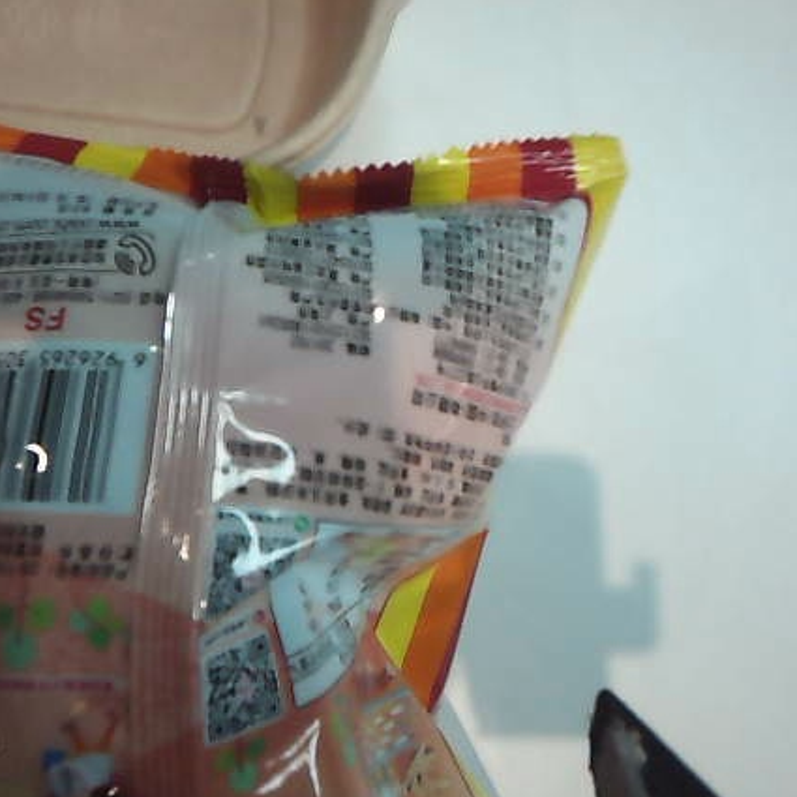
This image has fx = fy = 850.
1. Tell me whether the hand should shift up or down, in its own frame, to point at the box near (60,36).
Up.
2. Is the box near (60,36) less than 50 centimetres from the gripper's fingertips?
Yes.
